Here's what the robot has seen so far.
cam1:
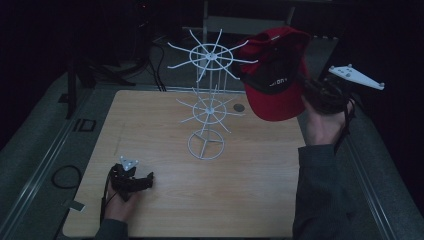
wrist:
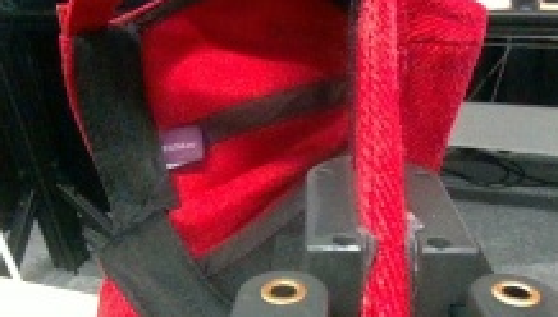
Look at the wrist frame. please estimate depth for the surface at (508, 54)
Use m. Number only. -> 1.86
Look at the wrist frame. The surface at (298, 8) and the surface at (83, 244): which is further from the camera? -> surface at (83, 244)
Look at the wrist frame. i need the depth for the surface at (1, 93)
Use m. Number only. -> 1.49
